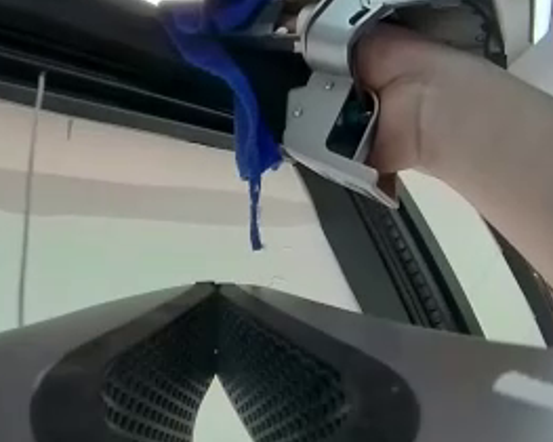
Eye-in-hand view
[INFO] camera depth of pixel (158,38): 19.8 cm
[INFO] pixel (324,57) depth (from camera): 14.9 cm
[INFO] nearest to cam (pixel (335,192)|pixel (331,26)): pixel (331,26)
